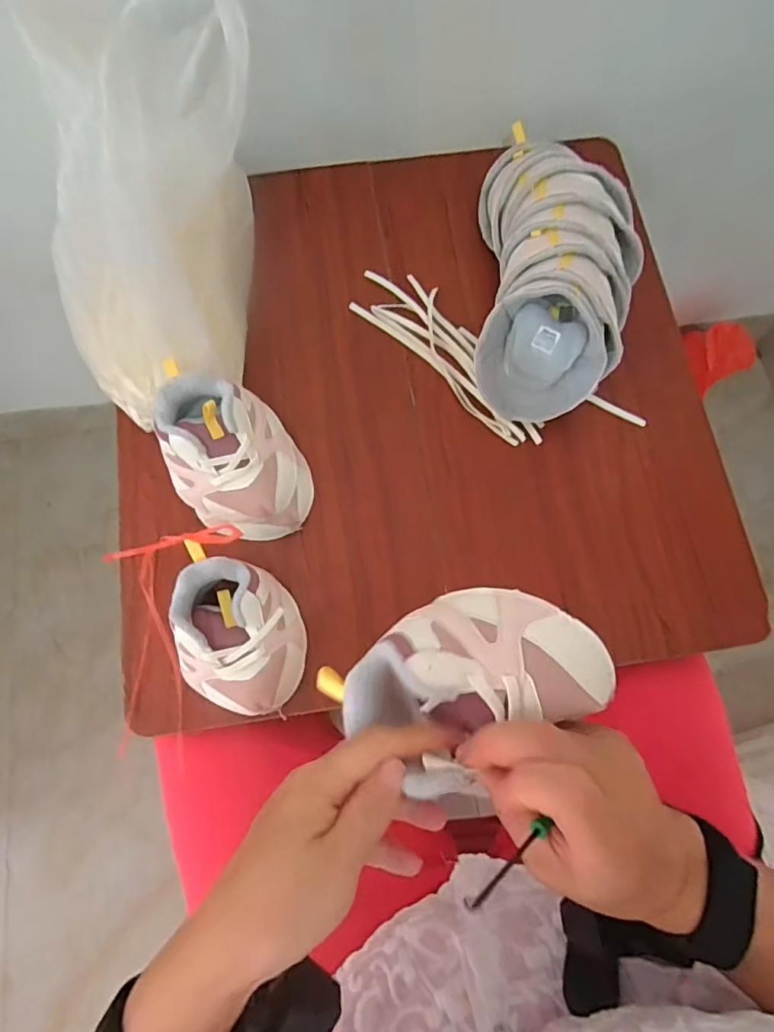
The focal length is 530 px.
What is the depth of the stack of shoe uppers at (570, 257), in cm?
50.7
